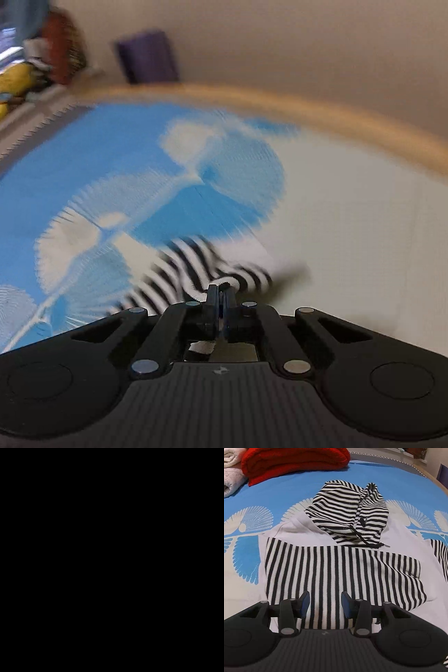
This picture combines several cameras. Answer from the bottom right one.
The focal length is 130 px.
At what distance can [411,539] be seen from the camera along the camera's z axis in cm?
33.4

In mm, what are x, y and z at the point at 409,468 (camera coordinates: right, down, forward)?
(687, -836, 806)

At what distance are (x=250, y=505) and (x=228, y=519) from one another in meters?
0.109

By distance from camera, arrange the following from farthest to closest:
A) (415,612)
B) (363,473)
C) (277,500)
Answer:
(363,473) → (277,500) → (415,612)

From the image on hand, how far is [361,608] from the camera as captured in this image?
88 mm

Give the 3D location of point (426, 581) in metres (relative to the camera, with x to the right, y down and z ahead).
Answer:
(0.238, 0.054, 0.269)

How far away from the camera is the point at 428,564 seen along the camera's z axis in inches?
11.90

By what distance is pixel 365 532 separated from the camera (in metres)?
0.329

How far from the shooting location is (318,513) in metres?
0.338

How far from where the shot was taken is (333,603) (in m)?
0.239

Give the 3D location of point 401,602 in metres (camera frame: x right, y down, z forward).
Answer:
(0.142, 0.090, 0.238)

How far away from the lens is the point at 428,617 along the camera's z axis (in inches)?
8.72

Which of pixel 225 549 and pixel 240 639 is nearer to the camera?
pixel 240 639

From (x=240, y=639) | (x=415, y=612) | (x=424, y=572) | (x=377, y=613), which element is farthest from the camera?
(x=424, y=572)

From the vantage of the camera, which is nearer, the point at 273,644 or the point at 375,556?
the point at 273,644

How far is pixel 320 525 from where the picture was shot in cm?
30.8

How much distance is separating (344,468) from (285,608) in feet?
2.530

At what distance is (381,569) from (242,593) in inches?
12.91

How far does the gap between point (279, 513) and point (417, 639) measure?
1.468 feet

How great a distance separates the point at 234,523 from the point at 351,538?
1.398 ft

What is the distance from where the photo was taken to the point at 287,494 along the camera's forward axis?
1.430 feet

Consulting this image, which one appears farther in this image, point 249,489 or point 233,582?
point 249,489

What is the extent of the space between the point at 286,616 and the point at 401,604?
0.804 feet
